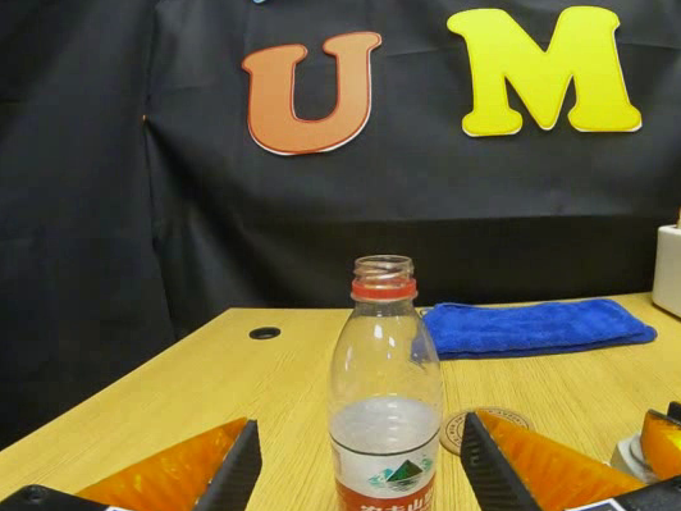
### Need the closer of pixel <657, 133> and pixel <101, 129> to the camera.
pixel <657, 133>

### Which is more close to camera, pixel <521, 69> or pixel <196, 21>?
pixel <521, 69>

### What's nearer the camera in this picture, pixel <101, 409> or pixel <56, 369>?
pixel <101, 409>

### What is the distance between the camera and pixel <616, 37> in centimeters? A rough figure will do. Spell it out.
fifty-two centimetres

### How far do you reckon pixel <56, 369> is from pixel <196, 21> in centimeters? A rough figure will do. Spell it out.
ninety centimetres

